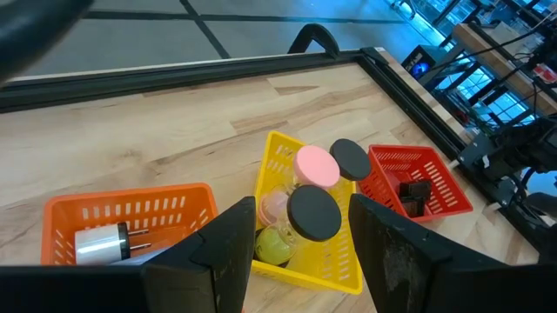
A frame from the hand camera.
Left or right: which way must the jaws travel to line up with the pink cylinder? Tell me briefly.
The answer is right.
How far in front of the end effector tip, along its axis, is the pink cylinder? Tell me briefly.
13.4 cm or so.
